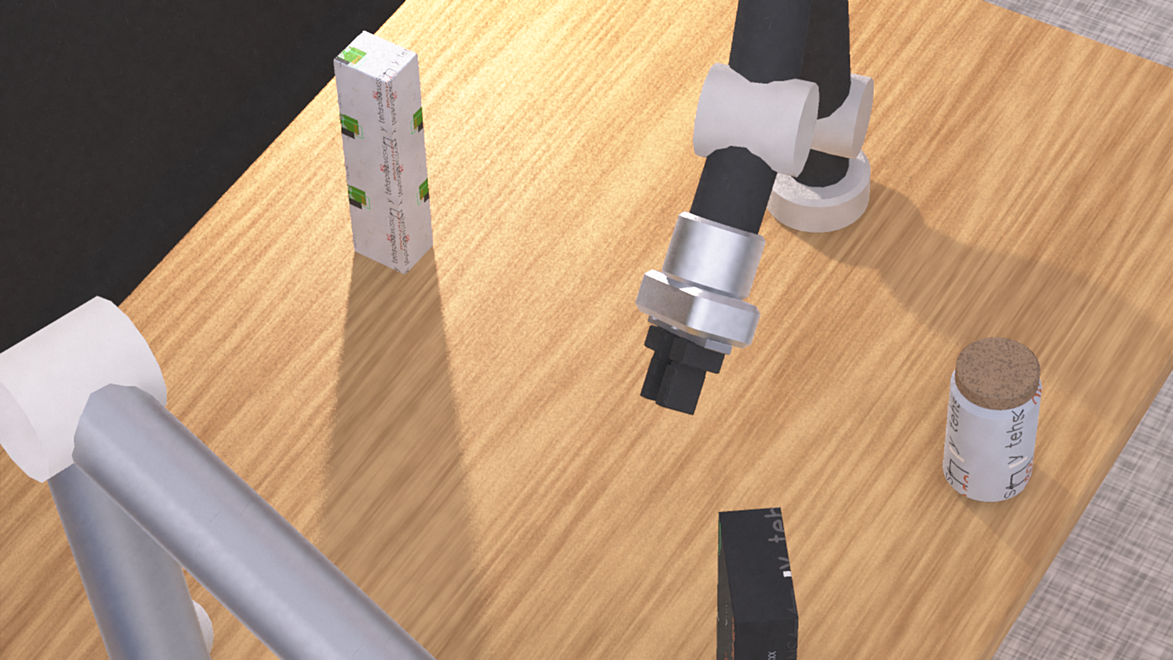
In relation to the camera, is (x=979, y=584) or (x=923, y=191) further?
(x=923, y=191)

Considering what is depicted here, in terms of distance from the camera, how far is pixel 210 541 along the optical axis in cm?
134.0

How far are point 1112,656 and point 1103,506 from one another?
0.609 ft

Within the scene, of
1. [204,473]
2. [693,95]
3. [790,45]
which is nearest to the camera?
[204,473]

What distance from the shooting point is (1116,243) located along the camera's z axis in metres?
2.39

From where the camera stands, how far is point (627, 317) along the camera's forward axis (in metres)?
2.35

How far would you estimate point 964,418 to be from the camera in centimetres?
216.2

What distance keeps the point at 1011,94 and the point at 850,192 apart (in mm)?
199

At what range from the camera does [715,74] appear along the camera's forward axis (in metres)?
2.03

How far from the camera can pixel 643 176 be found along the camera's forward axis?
8.031 feet

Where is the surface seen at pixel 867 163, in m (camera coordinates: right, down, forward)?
(0.212, -0.126, 2.405)

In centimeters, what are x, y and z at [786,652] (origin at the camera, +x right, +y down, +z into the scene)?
(12.3, 19.8, 195.8)

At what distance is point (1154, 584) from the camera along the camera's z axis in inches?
121.65

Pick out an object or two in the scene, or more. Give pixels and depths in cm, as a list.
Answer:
- box [384, 151]: 229.4 cm

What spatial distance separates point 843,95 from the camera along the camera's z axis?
7.601ft

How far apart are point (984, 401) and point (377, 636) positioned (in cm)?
89.7

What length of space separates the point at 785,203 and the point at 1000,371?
0.30 meters

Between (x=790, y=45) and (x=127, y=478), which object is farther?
(x=790, y=45)
